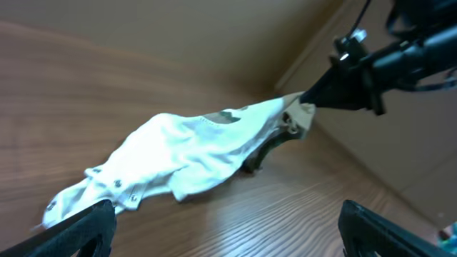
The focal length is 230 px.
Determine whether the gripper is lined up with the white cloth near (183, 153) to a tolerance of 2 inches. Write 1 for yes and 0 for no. 0
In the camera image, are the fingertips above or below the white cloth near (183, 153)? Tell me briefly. The fingertips appear below the white cloth near (183, 153) in the camera image.
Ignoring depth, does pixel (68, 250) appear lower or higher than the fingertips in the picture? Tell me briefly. In the picture, pixel (68, 250) appears lower than the fingertips.
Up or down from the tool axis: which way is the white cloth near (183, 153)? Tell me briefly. You'd move down.
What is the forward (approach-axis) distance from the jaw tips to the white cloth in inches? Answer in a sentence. Moving straight along its axis, the tool tip reaches the level of the white cloth after 8.3 inches.
